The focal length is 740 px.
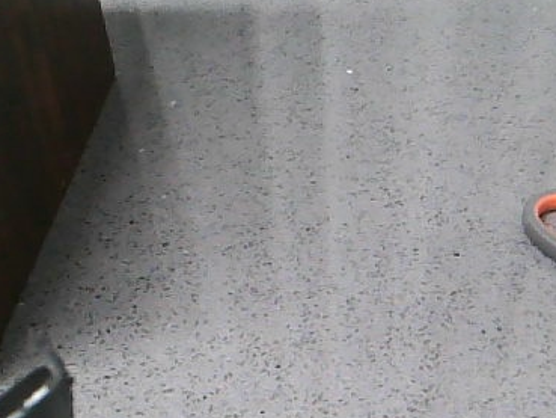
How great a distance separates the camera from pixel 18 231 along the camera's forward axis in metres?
0.349

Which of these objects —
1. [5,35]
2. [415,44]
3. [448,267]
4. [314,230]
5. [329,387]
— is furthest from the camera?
[415,44]

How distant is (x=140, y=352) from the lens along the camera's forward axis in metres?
0.328

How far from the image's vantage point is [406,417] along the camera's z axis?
29.5 centimetres

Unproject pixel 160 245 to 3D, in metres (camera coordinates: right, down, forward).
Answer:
(-0.059, 0.018, 0.378)

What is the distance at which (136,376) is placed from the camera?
0.319 meters

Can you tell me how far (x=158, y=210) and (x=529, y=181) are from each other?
202 mm

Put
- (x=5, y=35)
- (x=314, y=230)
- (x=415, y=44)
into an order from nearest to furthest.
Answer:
(x=5, y=35) → (x=314, y=230) → (x=415, y=44)

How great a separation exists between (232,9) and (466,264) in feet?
1.003

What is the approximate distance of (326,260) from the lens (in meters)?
0.364

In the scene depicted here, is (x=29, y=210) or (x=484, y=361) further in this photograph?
(x=29, y=210)

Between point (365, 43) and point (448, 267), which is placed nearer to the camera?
point (448, 267)

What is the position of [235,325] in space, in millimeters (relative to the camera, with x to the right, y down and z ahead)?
(-19, 53, 337)

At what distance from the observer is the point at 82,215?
39.8cm

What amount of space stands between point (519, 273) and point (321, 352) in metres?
0.106

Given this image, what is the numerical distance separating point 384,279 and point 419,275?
0.017 meters

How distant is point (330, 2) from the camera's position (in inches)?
22.45

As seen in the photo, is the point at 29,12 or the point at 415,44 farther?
the point at 415,44

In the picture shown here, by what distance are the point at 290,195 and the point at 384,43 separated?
0.176 m

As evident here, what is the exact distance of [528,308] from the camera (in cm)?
33.3

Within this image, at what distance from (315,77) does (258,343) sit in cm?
22.2

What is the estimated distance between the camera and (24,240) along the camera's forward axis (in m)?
0.358

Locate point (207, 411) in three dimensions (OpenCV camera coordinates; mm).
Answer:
(-29, 82, 304)
